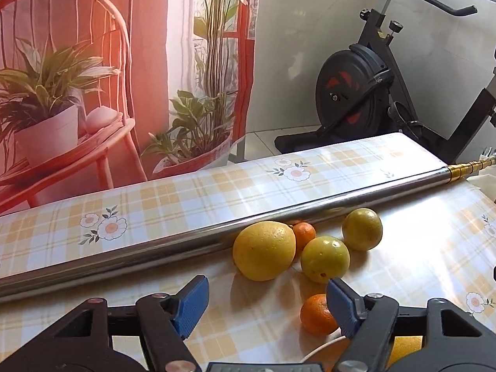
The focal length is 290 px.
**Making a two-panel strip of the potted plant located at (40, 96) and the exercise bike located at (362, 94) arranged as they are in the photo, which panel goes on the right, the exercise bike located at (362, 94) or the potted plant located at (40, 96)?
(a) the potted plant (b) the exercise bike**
b

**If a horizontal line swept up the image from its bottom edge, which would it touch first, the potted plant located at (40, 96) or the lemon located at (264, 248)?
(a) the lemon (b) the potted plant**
a

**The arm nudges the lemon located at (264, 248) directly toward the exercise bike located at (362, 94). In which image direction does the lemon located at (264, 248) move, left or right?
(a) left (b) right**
b

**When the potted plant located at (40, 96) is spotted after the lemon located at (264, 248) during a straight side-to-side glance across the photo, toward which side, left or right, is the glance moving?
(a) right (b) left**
b

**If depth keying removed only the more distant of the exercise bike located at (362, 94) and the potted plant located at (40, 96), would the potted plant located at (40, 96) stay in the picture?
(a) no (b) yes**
b

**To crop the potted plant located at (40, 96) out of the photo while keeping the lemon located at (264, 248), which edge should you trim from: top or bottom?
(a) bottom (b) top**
b

